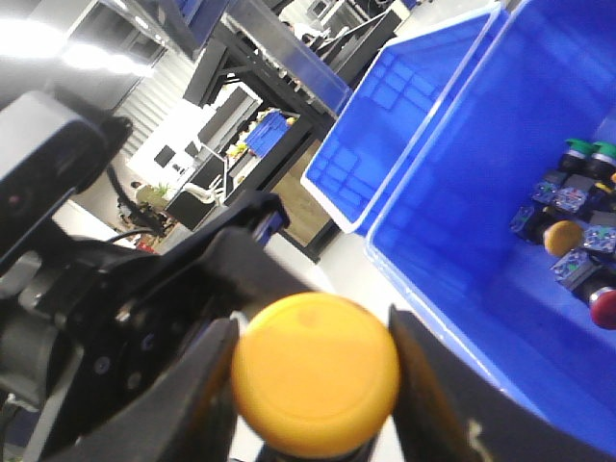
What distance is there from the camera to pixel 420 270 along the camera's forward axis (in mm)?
529

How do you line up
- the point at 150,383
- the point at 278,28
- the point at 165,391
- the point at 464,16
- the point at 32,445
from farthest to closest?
the point at 278,28, the point at 464,16, the point at 150,383, the point at 32,445, the point at 165,391

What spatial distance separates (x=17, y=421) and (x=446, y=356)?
19.1 cm

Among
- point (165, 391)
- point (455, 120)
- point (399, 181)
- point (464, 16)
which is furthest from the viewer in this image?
point (464, 16)

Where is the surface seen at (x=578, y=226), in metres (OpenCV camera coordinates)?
(0.270, 0.007, 0.472)

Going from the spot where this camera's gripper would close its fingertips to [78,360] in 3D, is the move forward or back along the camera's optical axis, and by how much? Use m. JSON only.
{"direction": "forward", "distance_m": 0.032}

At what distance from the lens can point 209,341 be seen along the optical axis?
0.099 m

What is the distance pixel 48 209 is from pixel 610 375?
1.394 ft

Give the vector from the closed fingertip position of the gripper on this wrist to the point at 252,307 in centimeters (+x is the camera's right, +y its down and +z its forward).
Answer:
(-2.1, -0.2, 4.5)

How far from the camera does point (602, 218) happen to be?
1.441ft

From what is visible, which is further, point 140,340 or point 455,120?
point 455,120

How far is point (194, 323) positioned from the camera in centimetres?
17.8

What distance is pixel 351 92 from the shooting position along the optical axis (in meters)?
0.978

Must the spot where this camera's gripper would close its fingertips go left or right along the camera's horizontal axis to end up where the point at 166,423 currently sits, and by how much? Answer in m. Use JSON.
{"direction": "left", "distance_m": 0.024}

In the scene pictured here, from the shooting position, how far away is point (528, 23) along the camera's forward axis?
49.7 centimetres

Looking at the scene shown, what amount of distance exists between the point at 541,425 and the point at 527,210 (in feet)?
1.666

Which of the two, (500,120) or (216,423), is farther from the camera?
(500,120)

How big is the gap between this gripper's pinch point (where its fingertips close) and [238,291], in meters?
0.055

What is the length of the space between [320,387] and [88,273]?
0.098 m

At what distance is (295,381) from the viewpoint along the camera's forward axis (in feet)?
0.326

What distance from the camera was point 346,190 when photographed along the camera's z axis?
3.210ft

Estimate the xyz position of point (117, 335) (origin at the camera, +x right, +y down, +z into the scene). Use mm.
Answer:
(-61, 38, 156)

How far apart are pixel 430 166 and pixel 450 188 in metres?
0.036

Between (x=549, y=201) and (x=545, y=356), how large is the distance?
0.534ft

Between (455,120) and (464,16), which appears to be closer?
(455,120)

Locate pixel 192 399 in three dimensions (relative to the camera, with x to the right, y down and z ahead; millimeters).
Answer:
(-18, 30, 78)

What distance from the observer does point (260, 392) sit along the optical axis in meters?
0.098
